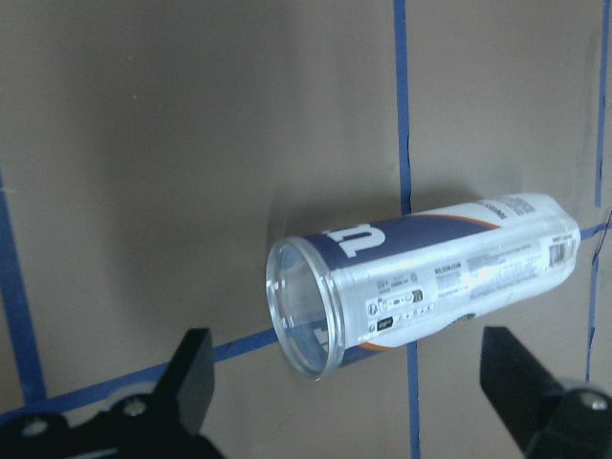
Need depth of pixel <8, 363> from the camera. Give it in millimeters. 215
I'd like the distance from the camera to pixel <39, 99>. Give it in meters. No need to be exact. 0.21
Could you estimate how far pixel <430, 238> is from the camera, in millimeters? 258
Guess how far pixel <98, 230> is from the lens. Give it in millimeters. 226
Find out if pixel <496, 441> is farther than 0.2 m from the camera Yep.
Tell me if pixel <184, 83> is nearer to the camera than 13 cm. Nope.
